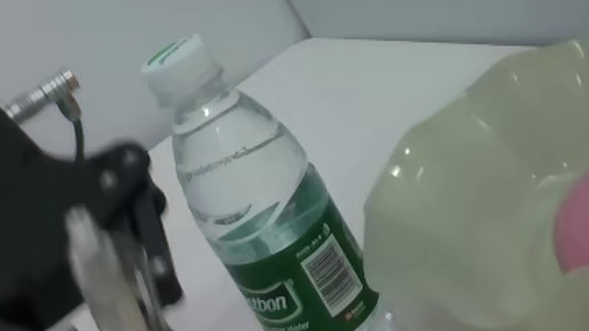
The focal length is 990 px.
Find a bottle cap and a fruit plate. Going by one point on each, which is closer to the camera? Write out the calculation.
Bottle cap: pixel (181, 68), depth ~ 42.8 cm
Fruit plate: pixel (470, 190), depth ~ 51.4 cm
Comparison: 42.8 < 51.4
Closer to the camera: bottle cap
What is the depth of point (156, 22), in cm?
92.1
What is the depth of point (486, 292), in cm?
46.6
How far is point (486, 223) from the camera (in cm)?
50.7
